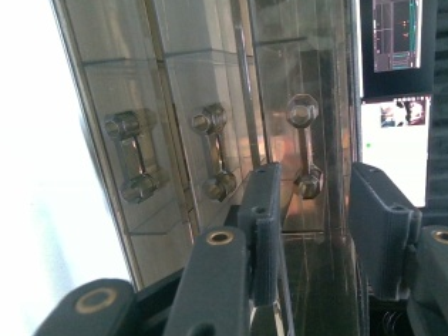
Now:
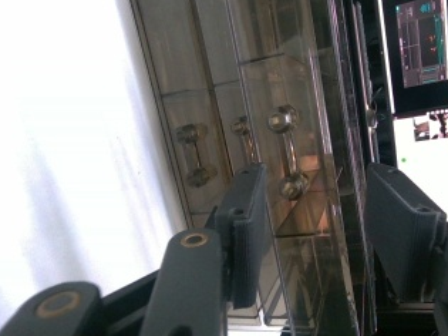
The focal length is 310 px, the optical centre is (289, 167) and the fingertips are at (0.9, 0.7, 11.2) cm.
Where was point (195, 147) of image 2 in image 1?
[136, 144]
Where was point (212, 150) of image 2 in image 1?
[162, 148]
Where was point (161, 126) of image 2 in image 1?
[84, 111]
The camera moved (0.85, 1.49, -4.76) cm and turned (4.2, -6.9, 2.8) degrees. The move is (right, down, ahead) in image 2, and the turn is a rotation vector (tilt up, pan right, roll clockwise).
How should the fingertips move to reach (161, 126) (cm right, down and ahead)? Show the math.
Match in image 1: (84, 111)
Lens distortion: small
Without the rotation = (84, 111) rotated by (-4.2, 6.9, -2.8) degrees = (134, 146)
Disparity in x = 134 - 161 = -27 px
Pixels from centre = 134 - 289 = -155 px
Depth = (focal length * move right - pixels from centre * move ahead) / disparity = (310 * 0.85 - (-155) * (-4.76)) / (-27) = (263.5 - 737.8) / (-27) = -474.3 / (-27) = 17.6 cm
Right of the camera = (x - centre x) * depth / focal length = (161 - 289) * 17.6 / 310 = -7.3 cm
Down from the camera = (y - centre y) * depth / focal length = (126 - 167) * 17.6 / 310 = -2.3 cm
From the fingertips = (right, down, depth) - fingertips = (-7.3, -2.3, 17.6) - (0.9, 0.7, 11.2) = (-8.2, -3.0, 6.4) cm
Between the fingers? no
